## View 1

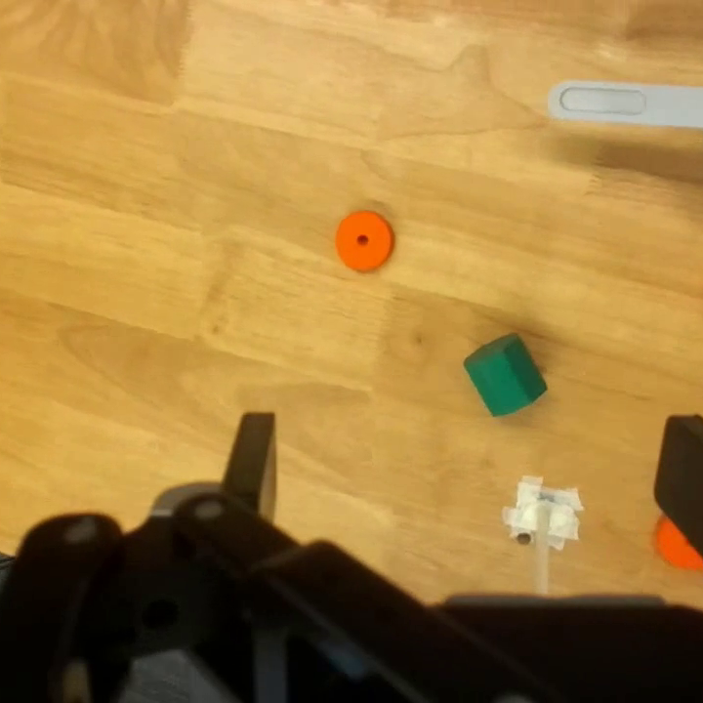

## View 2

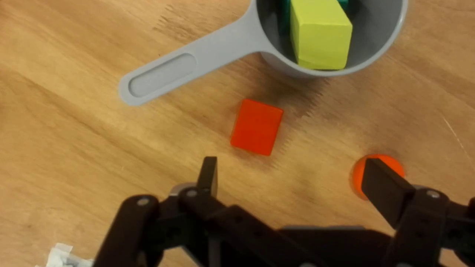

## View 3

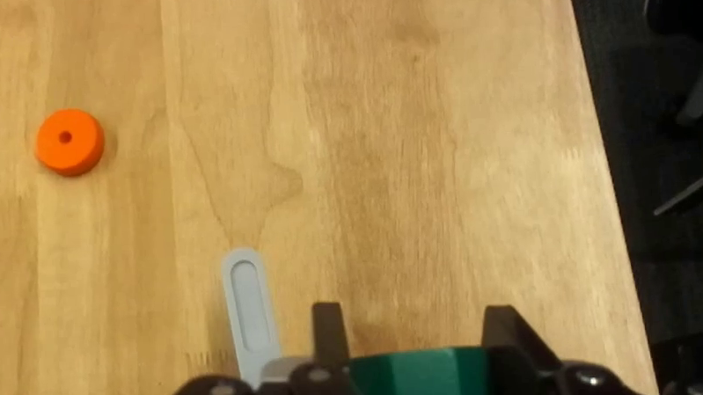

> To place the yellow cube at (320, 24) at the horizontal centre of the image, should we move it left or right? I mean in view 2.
left
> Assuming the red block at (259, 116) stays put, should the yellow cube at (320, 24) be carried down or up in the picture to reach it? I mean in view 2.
down
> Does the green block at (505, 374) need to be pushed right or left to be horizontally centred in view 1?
left
